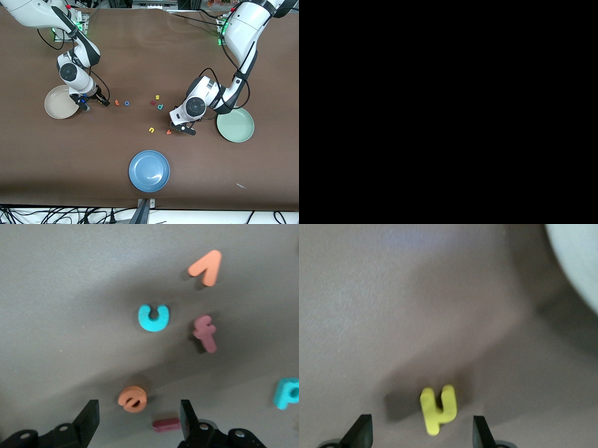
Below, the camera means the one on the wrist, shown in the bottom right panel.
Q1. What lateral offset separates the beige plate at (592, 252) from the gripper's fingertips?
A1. 94 mm to the right

